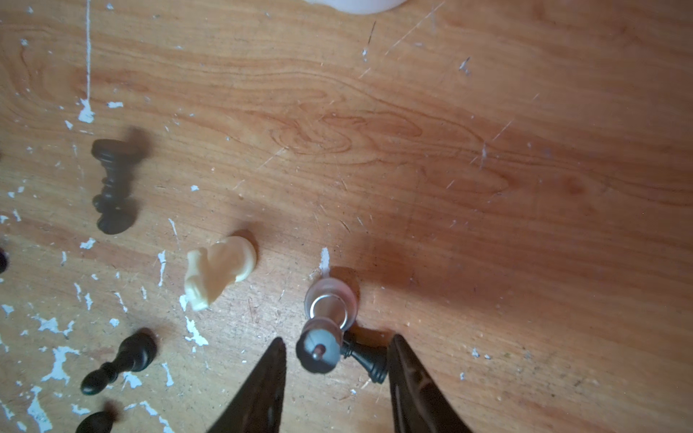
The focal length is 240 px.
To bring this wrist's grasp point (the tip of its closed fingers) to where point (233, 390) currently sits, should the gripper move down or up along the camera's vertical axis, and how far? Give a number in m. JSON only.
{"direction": "down", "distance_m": 0.054}

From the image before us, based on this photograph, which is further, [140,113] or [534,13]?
[140,113]

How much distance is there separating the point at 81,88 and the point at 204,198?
0.334ft

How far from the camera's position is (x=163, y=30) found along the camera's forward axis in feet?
0.466

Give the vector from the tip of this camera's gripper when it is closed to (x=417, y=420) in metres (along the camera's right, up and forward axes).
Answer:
(0.021, -0.004, -0.027)

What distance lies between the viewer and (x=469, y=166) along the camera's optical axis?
12.8 centimetres

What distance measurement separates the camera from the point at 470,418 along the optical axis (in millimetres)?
136

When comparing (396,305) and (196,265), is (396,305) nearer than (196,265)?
No

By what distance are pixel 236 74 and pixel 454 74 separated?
0.120 meters

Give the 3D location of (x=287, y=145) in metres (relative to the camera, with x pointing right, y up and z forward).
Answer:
(-0.029, 0.035, 0.138)

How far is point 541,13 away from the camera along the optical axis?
0.120 m

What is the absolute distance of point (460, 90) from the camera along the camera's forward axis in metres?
0.126

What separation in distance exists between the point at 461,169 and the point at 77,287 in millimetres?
248

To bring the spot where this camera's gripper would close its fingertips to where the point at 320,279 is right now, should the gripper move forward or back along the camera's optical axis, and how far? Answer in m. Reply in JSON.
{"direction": "forward", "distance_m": 0.046}

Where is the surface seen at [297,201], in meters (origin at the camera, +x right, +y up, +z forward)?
(-0.023, 0.005, 0.140)

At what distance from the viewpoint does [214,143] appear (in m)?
0.143

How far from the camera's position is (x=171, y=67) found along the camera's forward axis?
0.469 ft

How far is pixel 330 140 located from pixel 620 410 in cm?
20.3

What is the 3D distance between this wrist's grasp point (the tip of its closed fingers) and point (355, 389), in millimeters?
67

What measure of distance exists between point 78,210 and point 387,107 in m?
0.202

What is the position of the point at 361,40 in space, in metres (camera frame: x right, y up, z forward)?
(0.012, 0.085, 0.130)

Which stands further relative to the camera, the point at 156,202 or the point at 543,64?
the point at 156,202

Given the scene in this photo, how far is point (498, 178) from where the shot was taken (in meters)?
0.127

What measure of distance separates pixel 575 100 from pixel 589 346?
0.119 metres

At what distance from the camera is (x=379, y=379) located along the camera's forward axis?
0.126m
